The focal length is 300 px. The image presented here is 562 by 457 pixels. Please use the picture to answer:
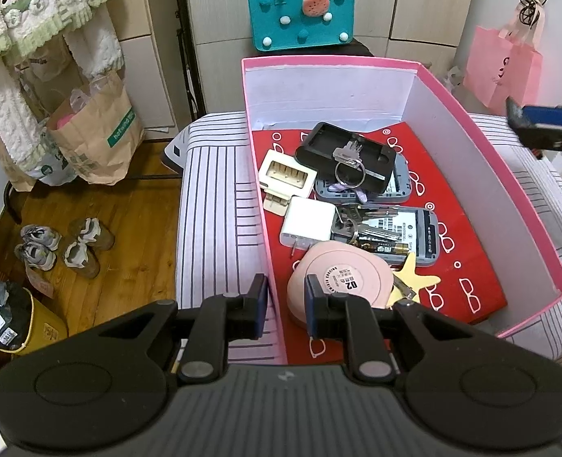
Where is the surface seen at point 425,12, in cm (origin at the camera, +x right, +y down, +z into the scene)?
(53.8, -79.1, 81.9)

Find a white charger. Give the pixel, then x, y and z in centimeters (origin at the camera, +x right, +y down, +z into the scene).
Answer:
(307, 224), at (2.2, -0.3, 25.7)

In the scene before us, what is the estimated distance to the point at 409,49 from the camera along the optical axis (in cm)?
96.3

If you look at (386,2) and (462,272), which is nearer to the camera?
(462,272)

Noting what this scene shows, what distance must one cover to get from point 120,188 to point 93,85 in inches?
19.25

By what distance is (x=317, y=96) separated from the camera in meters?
0.312

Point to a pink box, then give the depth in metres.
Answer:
(500, 171), 0.204 metres

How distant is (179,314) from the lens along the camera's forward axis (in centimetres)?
9.1

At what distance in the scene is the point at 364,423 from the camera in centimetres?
4.5

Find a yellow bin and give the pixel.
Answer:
(16,318)

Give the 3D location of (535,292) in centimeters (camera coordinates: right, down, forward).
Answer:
(19.8, 5.4, 17.1)

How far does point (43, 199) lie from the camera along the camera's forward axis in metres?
1.152

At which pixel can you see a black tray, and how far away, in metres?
(321, 143), 0.281 metres

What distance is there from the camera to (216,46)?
0.876m

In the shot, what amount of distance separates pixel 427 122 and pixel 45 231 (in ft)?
4.377

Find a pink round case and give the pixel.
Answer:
(337, 285)

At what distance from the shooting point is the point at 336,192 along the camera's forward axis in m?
0.287

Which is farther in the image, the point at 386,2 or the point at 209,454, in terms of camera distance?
the point at 386,2

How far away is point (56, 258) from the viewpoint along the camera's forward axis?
3.232 ft

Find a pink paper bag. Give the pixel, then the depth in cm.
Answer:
[500,69], 69.1 cm

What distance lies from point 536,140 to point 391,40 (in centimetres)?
100.4

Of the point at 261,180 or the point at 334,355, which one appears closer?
the point at 334,355

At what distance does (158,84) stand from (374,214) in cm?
112.9
